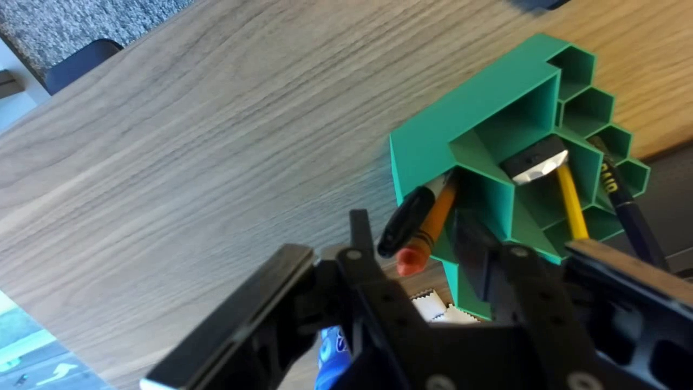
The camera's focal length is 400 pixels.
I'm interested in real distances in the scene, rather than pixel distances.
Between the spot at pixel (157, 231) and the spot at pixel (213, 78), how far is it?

5.3 inches

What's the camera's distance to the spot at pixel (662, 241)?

10.1 inches

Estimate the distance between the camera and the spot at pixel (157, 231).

12.4 inches

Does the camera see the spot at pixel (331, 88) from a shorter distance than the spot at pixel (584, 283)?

no

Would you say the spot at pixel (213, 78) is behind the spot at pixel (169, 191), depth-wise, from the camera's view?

no

